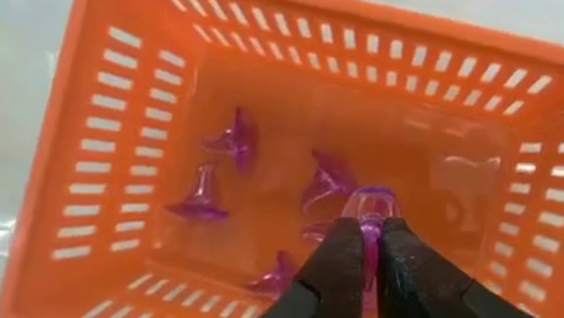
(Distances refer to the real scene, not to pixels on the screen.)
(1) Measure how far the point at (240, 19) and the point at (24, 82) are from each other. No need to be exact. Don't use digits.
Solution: eleven centimetres
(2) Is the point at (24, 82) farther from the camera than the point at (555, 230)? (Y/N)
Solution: Y
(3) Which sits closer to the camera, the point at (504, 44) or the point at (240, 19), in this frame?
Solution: the point at (504, 44)
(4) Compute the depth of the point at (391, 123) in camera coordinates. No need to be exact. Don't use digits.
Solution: seventeen centimetres
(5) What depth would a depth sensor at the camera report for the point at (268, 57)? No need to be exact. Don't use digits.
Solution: eighteen centimetres
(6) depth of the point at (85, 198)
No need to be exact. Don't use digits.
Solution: sixteen centimetres
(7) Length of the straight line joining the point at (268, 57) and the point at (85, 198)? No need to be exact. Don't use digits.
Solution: eight centimetres
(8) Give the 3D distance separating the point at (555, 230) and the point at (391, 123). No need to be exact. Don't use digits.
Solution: seven centimetres
